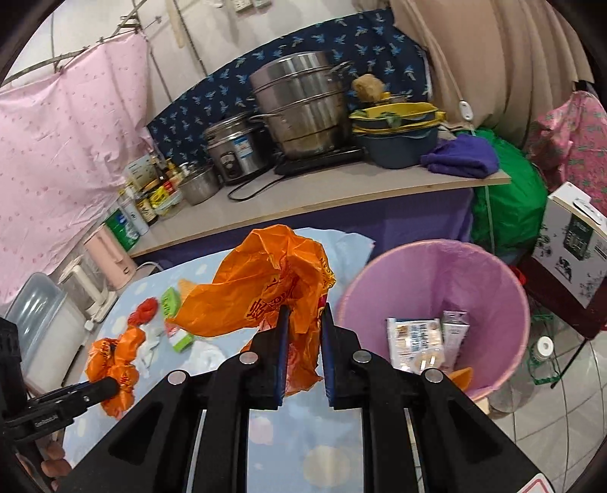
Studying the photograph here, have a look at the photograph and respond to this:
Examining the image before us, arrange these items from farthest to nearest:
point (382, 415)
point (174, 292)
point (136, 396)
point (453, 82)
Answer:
point (453, 82) > point (174, 292) > point (136, 396) > point (382, 415)

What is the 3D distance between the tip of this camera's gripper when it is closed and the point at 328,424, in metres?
0.17

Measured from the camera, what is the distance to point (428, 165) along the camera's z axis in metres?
0.47

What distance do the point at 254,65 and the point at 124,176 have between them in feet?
2.87

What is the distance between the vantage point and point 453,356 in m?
0.31

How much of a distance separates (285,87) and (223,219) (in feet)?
1.37

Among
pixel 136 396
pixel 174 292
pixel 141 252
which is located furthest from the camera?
pixel 141 252

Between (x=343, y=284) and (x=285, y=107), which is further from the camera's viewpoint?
(x=285, y=107)

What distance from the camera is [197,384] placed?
6.6 cm

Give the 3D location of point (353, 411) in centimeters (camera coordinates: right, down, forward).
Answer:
(5.3, 17.0, 21.1)

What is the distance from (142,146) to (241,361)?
1480mm

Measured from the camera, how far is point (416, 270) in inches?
13.39

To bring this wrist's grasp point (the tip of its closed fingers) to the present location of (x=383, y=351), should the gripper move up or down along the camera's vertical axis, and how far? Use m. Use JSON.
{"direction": "down", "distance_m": 0.110}

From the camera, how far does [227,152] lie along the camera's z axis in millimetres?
777

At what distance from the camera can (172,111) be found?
93.0cm

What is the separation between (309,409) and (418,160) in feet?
1.84

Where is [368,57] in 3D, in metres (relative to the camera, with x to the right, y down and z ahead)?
(0.250, -0.786, 0.661)

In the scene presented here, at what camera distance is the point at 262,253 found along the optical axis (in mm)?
103

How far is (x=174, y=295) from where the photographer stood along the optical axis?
1.370 ft

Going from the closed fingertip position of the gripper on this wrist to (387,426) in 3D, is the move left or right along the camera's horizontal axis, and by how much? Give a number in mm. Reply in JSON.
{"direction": "right", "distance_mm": 20}

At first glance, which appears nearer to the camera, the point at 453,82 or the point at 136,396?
the point at 136,396

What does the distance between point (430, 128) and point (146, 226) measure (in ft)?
3.85

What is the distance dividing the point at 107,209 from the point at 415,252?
4.181 feet

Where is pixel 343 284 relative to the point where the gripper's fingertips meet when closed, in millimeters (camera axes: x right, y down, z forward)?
(61, 13, 253)

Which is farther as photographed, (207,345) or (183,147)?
(183,147)

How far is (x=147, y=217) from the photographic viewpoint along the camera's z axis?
947mm

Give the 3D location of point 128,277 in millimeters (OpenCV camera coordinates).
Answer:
(-694, 87, 726)
